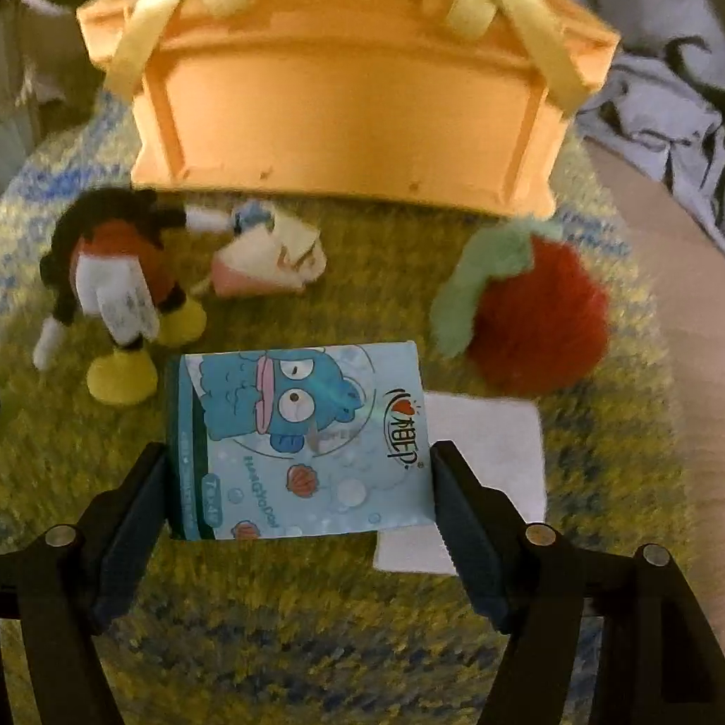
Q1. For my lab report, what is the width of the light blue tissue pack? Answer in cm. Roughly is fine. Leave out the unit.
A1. 7

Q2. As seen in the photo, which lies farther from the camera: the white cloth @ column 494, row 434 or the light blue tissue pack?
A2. white cloth

